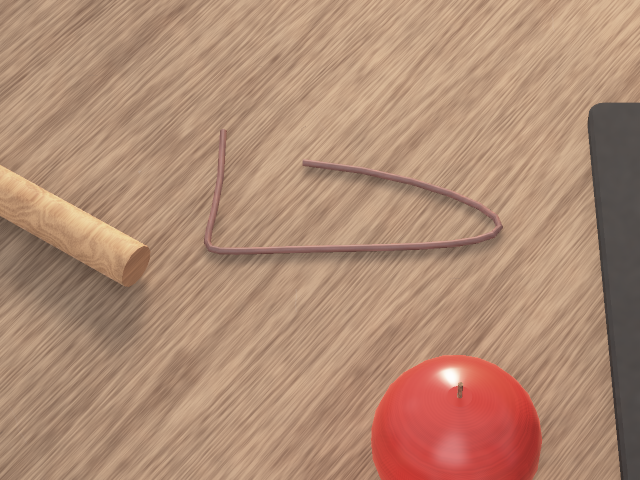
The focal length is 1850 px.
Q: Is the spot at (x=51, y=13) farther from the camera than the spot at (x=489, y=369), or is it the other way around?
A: the spot at (x=51, y=13)
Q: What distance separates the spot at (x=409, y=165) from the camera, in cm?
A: about 106.3 cm
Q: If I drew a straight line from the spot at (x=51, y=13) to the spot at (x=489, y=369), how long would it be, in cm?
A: about 40.9 cm
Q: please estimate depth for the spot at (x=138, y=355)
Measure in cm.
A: about 98.3 cm
